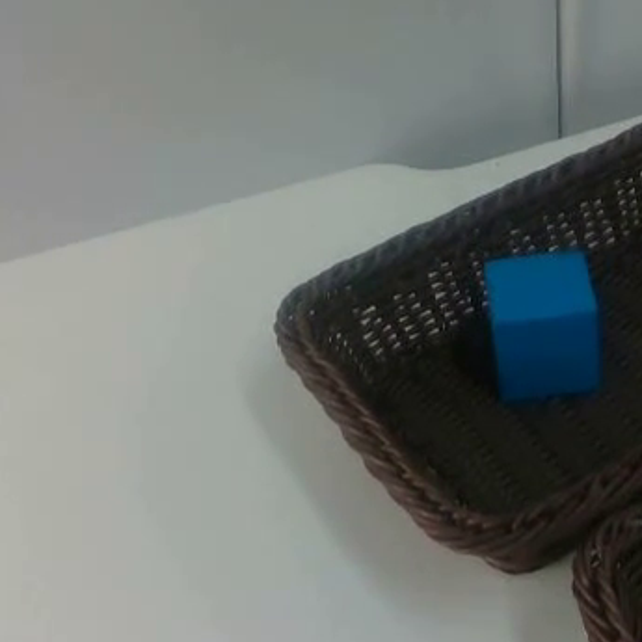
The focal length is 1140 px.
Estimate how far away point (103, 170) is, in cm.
66.2
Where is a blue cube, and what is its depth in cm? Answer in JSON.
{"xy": [542, 324], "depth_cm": 52.2}
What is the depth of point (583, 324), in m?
0.53
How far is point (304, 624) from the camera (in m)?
0.51
